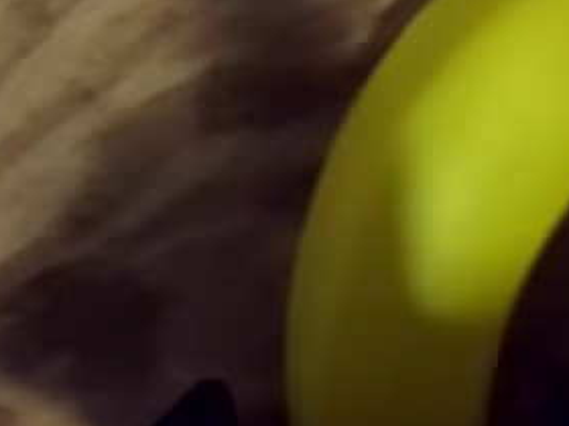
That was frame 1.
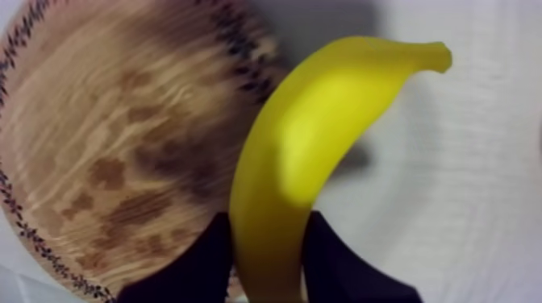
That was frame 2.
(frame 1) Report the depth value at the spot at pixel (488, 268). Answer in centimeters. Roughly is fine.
Roughly 9 centimetres
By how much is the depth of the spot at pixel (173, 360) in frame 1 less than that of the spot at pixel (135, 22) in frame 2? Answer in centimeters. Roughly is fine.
4 centimetres
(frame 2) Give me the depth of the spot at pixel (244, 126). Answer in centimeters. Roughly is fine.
Roughly 20 centimetres
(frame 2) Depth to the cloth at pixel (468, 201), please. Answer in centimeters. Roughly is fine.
Roughly 23 centimetres
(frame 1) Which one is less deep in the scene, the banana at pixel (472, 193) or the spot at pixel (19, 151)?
The banana at pixel (472, 193)
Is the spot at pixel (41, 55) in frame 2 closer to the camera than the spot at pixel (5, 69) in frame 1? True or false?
False
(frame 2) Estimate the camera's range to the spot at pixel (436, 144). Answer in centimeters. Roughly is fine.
Roughly 21 centimetres
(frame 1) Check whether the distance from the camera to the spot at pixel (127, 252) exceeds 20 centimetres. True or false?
False
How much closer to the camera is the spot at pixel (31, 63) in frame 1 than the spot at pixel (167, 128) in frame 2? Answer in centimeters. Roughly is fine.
7 centimetres
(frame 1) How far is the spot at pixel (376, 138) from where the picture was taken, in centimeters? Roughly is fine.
Roughly 10 centimetres
